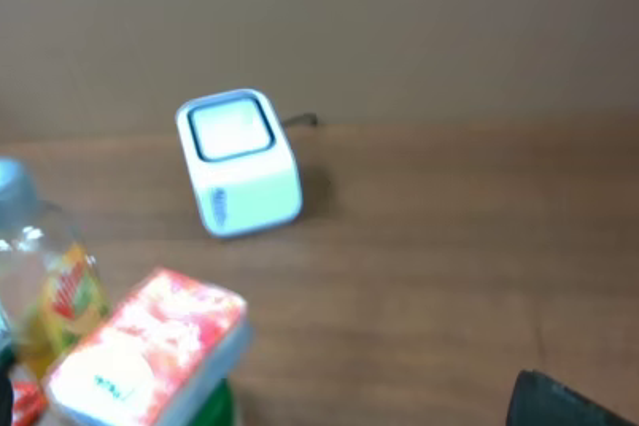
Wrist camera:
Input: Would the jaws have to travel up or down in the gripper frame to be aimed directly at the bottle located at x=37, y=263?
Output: Shift down.
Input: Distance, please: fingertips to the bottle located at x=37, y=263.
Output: 0.200 metres away.
